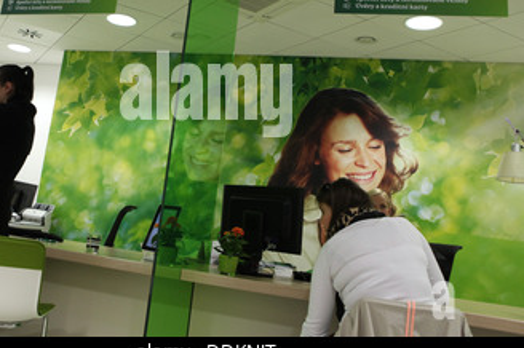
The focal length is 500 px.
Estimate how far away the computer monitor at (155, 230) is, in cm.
276.0
